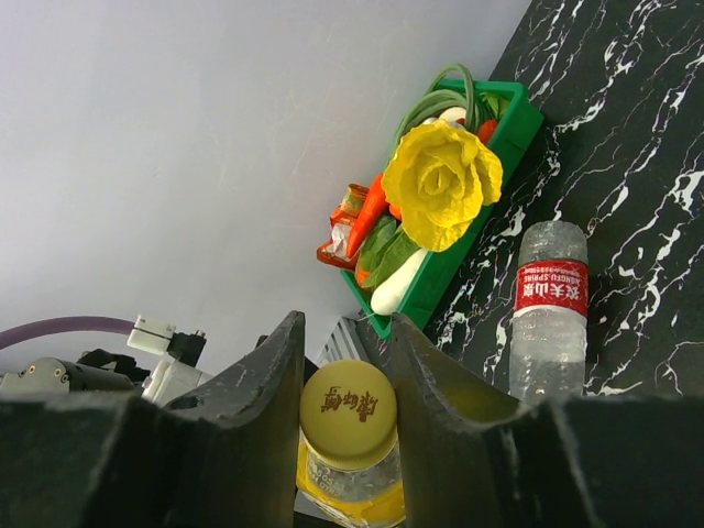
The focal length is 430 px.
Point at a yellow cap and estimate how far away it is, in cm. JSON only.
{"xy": [348, 400], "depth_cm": 12.2}
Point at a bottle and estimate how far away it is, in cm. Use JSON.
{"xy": [548, 343], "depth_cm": 37.9}
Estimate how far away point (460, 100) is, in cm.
63.6
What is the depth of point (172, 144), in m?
0.660
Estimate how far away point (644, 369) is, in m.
0.352
